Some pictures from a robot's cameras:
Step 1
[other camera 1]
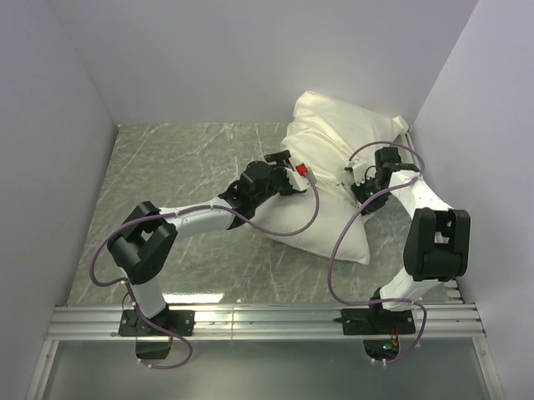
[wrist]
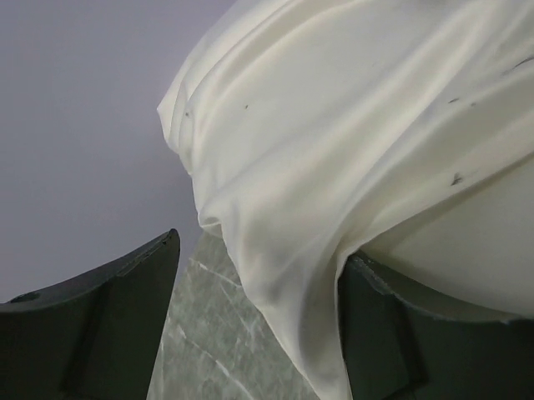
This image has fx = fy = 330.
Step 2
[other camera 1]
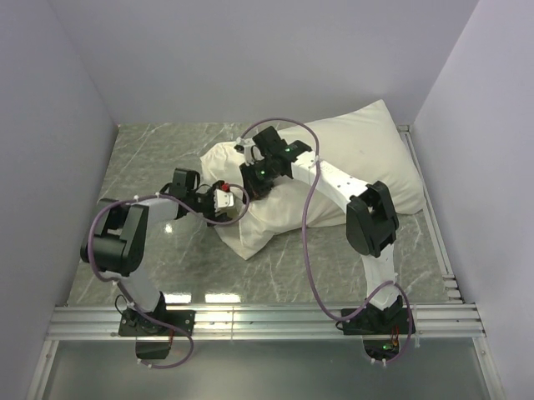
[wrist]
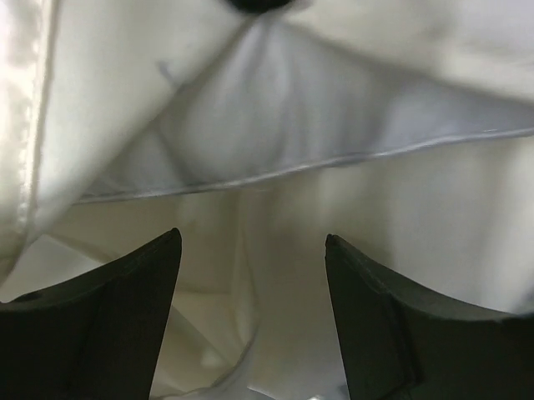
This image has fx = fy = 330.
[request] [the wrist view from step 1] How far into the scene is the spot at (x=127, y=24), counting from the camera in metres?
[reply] 0.401 m
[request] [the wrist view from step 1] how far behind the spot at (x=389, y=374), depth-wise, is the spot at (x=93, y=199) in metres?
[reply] 0.359 m
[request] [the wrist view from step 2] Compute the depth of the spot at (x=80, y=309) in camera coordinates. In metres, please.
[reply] 0.070 m
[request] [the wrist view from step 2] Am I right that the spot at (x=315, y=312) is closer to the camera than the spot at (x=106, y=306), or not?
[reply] no
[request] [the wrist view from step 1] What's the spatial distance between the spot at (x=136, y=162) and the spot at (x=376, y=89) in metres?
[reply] 0.391 m
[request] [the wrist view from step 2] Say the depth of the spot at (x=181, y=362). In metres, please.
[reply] 0.180 m
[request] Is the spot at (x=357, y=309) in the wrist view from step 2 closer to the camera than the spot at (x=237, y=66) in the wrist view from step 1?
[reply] yes
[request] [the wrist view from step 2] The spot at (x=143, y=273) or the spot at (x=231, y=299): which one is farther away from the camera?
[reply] the spot at (x=231, y=299)
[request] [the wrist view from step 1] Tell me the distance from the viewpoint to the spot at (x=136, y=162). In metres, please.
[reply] 0.455 m
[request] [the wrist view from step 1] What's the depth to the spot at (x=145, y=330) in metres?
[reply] 0.110 m
